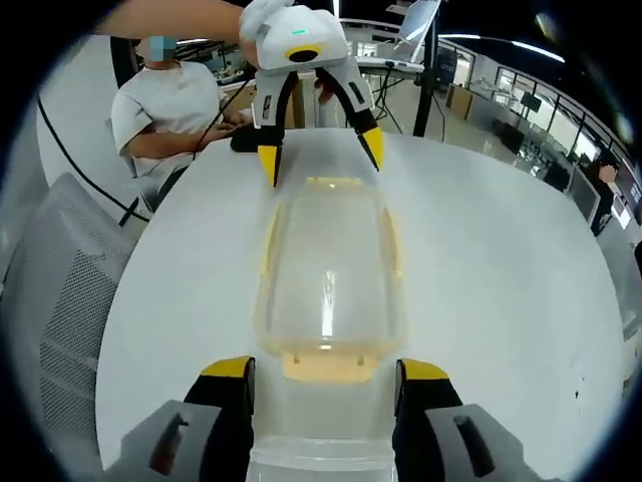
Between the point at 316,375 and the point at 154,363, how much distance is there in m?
0.143

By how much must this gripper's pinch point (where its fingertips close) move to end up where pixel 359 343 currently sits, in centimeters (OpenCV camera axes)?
(1.5, 0.5, 1.1)

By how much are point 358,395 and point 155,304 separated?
7.71 inches

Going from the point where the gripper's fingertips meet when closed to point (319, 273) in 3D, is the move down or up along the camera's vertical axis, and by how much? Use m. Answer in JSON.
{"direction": "up", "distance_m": 0.043}

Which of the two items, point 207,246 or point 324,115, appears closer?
point 207,246

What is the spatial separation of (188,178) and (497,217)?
18.52 inches

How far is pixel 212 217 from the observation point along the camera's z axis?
0.218m

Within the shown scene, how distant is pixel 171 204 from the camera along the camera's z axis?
0.798 ft

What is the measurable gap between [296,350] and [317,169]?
22.2cm

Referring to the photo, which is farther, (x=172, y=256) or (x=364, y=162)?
(x=364, y=162)

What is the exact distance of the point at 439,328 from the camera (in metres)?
0.140

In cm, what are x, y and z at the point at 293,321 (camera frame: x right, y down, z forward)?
(-2.1, 4.7, 15.0)

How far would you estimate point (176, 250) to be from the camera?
193 mm

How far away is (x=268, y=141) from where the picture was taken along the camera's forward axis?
19.6 centimetres

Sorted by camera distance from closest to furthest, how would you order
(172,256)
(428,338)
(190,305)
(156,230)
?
(428,338), (190,305), (172,256), (156,230)

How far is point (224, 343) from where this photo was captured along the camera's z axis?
0.457 ft

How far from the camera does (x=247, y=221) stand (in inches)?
8.29

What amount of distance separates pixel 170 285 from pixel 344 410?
7.43 inches

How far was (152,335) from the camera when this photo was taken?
138 mm

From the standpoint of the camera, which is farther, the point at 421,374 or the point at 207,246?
the point at 207,246

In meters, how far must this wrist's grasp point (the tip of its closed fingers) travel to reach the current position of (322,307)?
0.035

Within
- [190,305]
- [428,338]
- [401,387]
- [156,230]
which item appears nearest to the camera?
[401,387]

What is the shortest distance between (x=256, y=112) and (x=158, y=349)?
25.2 centimetres

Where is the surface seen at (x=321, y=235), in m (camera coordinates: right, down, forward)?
(-0.001, -0.021, 0.196)

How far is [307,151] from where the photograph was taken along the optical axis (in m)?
0.295

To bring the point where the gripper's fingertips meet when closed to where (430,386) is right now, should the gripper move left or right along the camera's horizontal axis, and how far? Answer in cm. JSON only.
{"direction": "right", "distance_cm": 3.7}

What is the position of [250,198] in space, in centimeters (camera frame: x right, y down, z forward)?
(-8.5, -7.1, 23.3)
